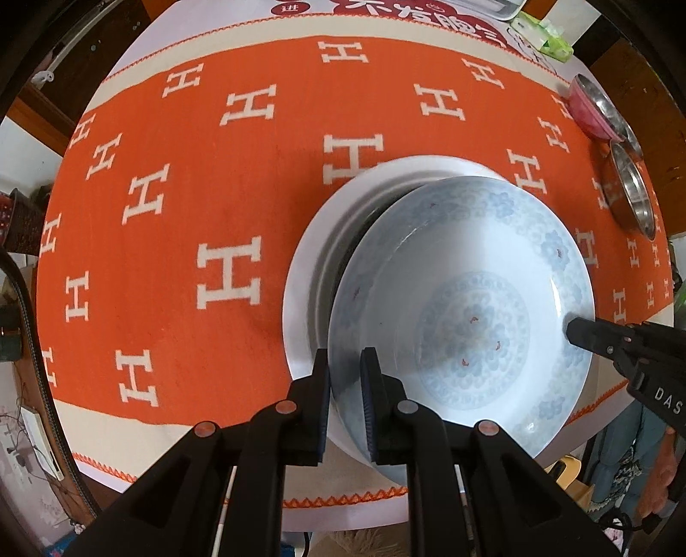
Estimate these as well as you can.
For this image, is the camera closer to pixel [440, 350] or not, when compared with pixel [267, 136]? Answer in JSON.
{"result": true}

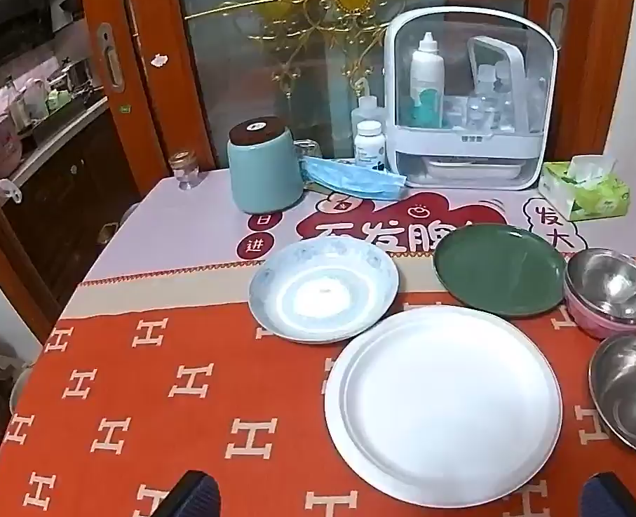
For this image, is the camera closer to pixel [489, 299] or not, when compared with pixel [463, 392]? Answer in JSON.
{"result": false}

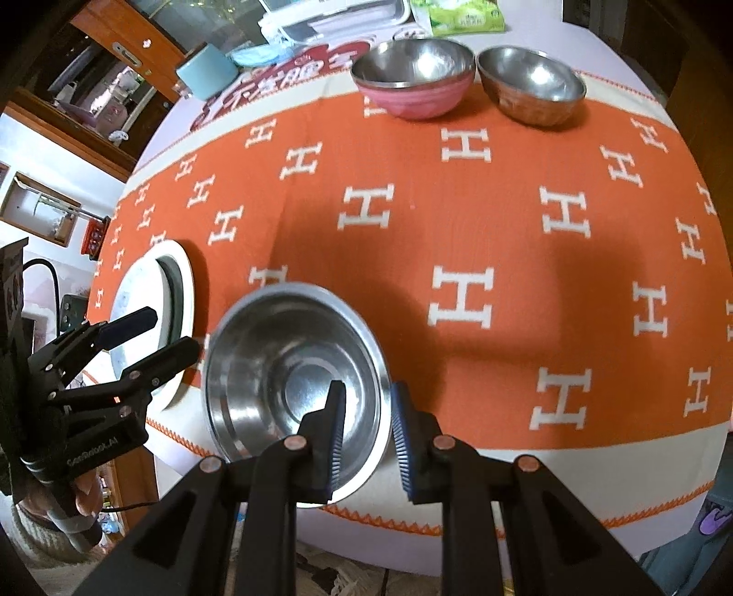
For this image, is the camera closer to pixel [282, 311] or not, when compared with pixel [228, 108]? Answer in JSON.
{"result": true}

